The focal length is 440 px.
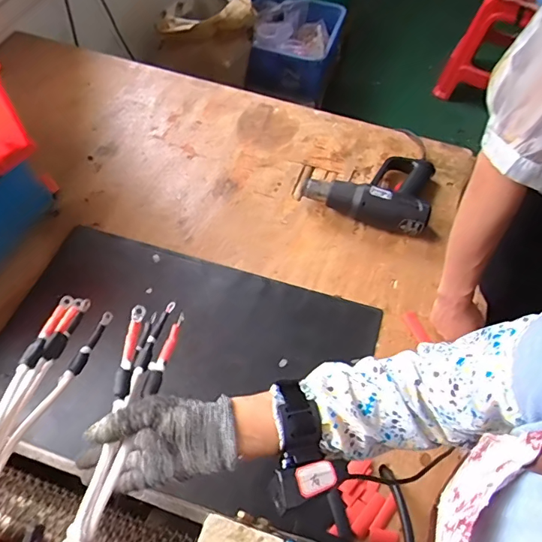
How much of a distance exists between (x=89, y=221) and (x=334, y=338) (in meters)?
0.507

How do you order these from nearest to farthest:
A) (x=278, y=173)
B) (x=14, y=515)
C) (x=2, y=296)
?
(x=14, y=515) < (x=2, y=296) < (x=278, y=173)

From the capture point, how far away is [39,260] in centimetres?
74.6

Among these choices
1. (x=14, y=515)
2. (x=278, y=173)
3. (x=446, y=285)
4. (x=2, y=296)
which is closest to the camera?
(x=14, y=515)

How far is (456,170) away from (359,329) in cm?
45.3

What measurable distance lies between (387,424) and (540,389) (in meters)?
0.148

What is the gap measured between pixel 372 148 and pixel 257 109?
284 mm

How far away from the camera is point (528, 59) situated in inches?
17.40

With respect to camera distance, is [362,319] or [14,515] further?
[362,319]

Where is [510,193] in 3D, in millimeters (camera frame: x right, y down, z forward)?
(267, -87, 491)

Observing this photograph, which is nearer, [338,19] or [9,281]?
[9,281]

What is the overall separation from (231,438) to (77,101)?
90.1cm

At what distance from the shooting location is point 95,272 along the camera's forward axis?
2.527 feet

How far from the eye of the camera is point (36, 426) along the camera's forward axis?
2.067 ft

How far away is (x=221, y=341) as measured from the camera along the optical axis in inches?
28.24

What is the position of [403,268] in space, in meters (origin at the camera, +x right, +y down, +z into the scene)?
(0.238, -0.005, 0.792)

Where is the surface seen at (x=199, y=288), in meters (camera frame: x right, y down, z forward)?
(-0.123, 0.030, 0.759)

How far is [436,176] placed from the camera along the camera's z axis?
2.988ft

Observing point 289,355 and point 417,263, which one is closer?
point 289,355

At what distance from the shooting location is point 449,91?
2.468 meters

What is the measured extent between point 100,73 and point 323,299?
0.767 meters

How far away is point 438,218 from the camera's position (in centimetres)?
85.7

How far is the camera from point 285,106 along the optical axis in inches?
39.75
